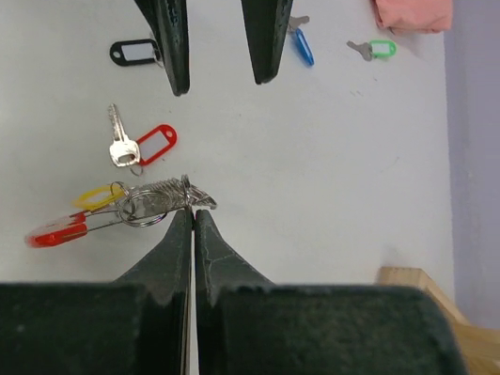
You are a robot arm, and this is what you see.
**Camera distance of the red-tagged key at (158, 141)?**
31 centimeters.

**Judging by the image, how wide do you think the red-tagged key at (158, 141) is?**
2 centimeters.

